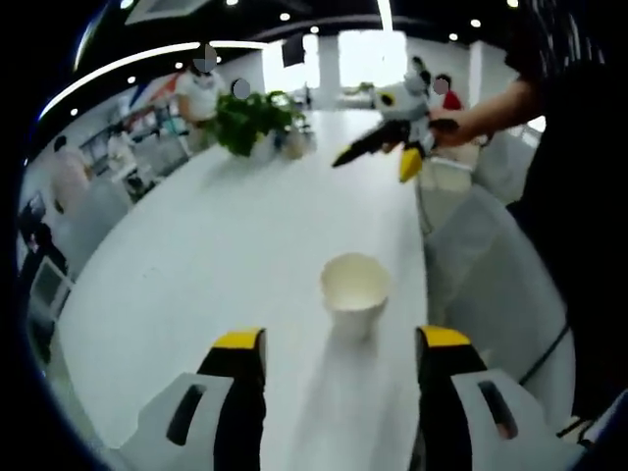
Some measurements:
* **point (371,224) camera depth:** 17.4 inches
* **depth diff point (225,207) - point (380,98):** 10.3 inches
* **Euclidean point (371,224)–point (380,98):** 10.1 inches
* **point (333,400) camera depth:** 8.1 inches
